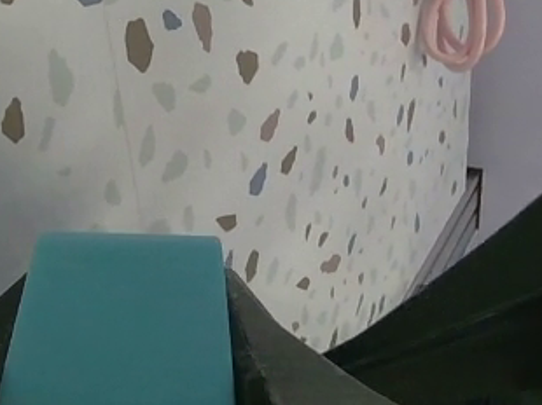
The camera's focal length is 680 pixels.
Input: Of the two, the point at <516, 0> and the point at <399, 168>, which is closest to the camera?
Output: The point at <399, 168>.
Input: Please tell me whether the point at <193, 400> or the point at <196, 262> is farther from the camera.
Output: The point at <196, 262>.
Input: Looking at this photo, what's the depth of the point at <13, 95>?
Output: 18.3cm.
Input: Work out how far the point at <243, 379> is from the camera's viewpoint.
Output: 9.0cm.
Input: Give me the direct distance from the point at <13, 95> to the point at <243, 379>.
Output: 12.7cm.
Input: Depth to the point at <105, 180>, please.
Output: 22.6cm.
